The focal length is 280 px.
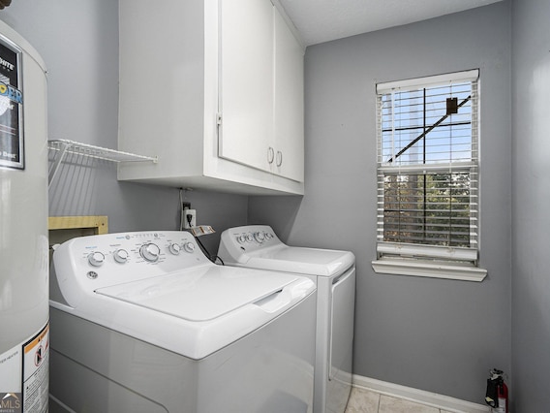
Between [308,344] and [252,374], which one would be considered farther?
[308,344]

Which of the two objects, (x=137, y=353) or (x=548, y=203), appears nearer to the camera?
(x=137, y=353)

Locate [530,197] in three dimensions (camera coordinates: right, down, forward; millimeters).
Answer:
(1273, -46, 1441)

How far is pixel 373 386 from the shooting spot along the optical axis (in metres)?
1.98

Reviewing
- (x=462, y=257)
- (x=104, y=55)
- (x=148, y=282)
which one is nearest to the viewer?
(x=148, y=282)

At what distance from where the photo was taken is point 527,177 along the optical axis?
1.48 metres

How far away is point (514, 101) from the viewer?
1653 millimetres

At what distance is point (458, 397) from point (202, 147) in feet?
7.02

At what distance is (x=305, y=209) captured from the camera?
87.2 inches

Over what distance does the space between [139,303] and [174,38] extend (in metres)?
1.02

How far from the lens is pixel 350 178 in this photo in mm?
2082

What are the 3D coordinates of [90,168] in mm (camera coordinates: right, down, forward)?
(-776, -161, 1180)

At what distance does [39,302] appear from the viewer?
0.57 meters

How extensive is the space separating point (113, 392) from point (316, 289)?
0.80 meters

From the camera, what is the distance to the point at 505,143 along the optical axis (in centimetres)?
172

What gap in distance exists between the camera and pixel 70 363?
851 mm

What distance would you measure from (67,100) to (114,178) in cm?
35

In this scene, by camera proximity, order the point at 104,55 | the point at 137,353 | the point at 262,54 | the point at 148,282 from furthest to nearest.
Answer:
1. the point at 262,54
2. the point at 104,55
3. the point at 148,282
4. the point at 137,353

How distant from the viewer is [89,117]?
1.17 m

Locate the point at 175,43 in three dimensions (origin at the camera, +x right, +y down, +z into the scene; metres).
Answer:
(-0.40, -0.66, 1.15)

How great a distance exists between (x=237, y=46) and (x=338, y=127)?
1063 millimetres

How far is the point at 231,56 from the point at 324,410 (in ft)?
5.53
